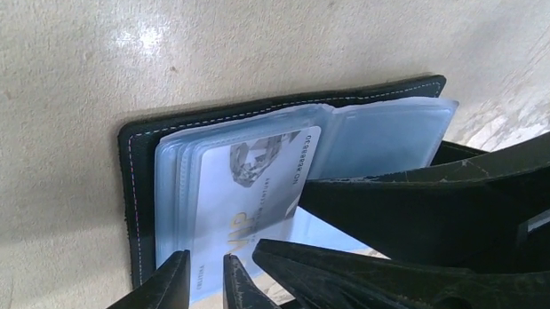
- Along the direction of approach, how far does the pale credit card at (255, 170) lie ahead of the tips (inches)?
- approximately 1.1 inches
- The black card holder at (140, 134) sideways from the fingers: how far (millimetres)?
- 20 millimetres left
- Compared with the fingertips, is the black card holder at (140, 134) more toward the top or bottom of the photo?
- top
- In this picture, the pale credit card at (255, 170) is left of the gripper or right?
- right
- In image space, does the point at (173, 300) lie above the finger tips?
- no
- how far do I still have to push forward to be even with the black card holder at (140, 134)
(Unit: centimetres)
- approximately 1.9 centimetres
